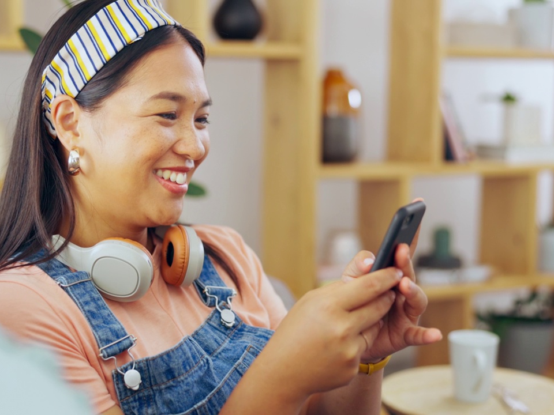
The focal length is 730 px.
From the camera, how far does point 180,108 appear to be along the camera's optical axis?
107 cm

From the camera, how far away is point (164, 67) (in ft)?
3.45

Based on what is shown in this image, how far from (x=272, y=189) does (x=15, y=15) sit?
42.3 inches

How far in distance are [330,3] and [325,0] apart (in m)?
0.03

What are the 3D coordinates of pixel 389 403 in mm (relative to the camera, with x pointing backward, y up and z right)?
(-1636, -438, 252)

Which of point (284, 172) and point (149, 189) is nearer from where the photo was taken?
point (149, 189)

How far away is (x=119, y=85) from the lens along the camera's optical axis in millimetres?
1027

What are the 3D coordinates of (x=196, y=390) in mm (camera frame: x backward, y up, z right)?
(-1029, -260, -114)

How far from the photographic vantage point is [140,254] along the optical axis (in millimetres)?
1024

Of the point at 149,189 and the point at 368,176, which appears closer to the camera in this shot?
the point at 149,189

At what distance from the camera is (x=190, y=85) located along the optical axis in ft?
3.51

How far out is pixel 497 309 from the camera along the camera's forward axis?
3.51 meters

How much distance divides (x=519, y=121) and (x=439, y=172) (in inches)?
18.7

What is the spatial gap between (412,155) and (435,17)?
0.51m

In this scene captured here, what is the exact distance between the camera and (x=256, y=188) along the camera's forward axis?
295 centimetres

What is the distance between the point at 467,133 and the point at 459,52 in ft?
2.24

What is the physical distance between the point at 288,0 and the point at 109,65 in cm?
163

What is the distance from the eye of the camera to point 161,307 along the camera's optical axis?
1.11m

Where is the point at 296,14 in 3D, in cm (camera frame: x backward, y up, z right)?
(-251, 67, 7)

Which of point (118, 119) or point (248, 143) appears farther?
point (248, 143)

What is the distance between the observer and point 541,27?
2.88m
